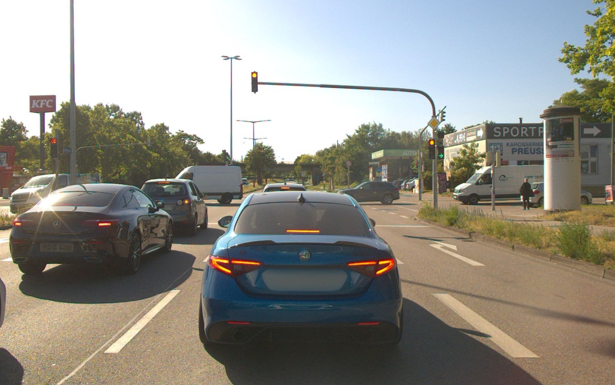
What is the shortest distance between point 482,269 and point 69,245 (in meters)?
7.11

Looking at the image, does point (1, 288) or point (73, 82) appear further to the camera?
point (73, 82)

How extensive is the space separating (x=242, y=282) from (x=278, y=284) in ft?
1.17

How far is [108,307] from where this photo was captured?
6959 millimetres

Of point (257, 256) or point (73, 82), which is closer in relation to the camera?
point (257, 256)

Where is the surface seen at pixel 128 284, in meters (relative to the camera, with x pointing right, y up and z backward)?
(-2.69, -1.32, -8.51)

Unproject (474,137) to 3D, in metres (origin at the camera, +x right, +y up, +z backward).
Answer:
(17.31, 5.40, -58.86)

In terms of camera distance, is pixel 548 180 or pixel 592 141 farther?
pixel 592 141

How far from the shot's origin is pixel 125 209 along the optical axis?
30.4 ft

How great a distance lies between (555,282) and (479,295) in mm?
2075

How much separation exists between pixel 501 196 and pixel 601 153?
931 inches

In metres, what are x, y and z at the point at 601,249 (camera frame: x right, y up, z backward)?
(5.47, -1.02, -10.63)

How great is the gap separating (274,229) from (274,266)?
48 cm

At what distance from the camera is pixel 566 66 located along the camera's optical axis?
25852 millimetres

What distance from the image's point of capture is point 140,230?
377 inches

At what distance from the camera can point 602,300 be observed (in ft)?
26.0

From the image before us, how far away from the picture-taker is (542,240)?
43.1ft

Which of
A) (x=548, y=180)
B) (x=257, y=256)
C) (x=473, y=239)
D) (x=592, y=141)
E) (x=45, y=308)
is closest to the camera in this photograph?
(x=257, y=256)

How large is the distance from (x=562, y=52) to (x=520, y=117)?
40.8 meters

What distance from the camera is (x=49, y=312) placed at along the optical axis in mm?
6690

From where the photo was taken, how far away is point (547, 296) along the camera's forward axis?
8067 millimetres

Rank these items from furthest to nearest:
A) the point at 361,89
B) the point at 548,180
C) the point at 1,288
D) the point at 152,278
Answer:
1. the point at 361,89
2. the point at 548,180
3. the point at 152,278
4. the point at 1,288

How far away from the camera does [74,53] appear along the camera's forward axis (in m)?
25.3
